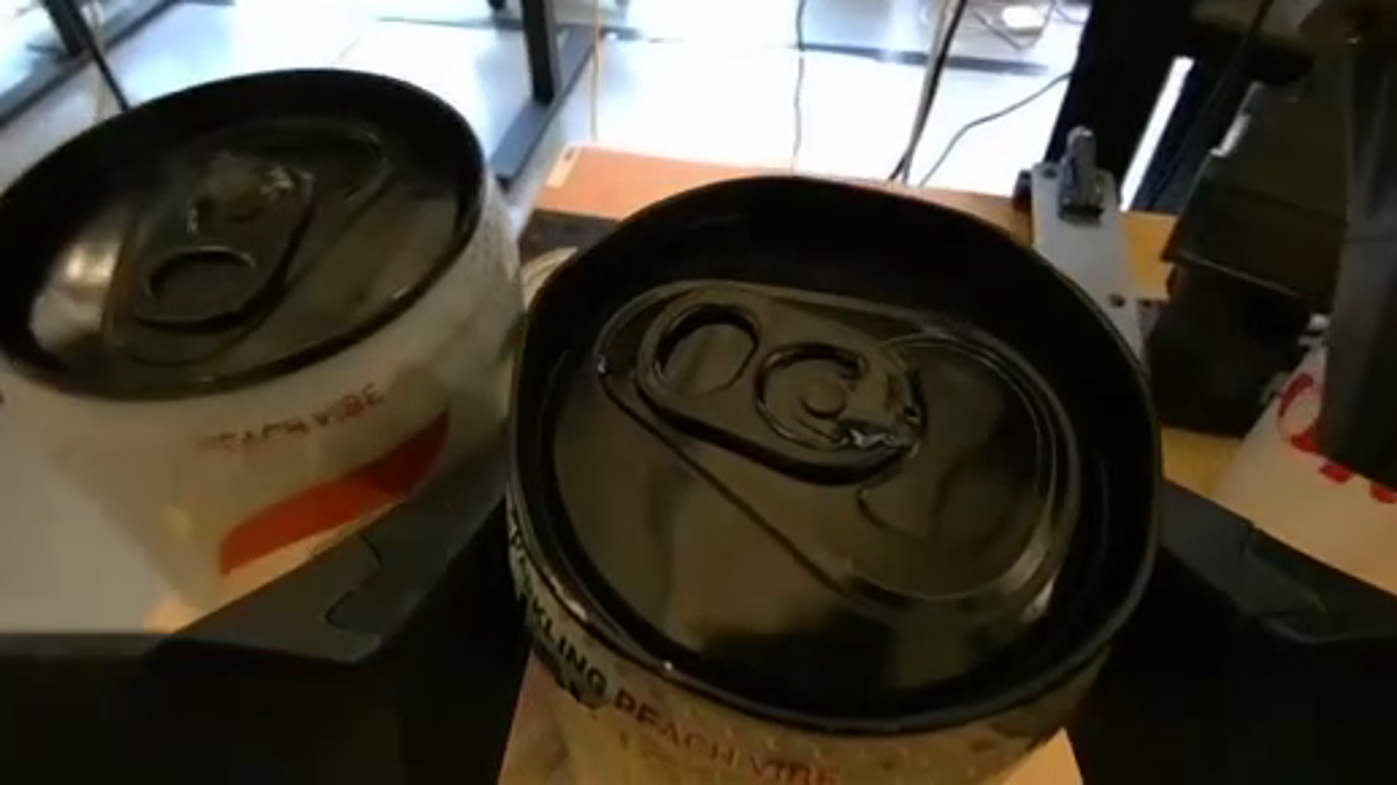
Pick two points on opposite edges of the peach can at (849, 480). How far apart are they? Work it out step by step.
Physical size ≈ 5.7 cm
Endpoints: (510, 480), (1157, 480)
Size in the image = 1157 − 510 = 647 px
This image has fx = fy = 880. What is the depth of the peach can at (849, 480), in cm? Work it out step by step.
Depth = focal length × physical size ÷ size in the image = 880 × 5.7 ÷ 647 = 7.8 cm
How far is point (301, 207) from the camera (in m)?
0.10
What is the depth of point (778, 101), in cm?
222.7
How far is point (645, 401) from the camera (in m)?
0.08
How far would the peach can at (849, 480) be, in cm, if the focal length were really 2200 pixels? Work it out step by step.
Depth = focal length × physical size ÷ size in the image = 2200 × 5.7 ÷ 647 = 19.4 cm
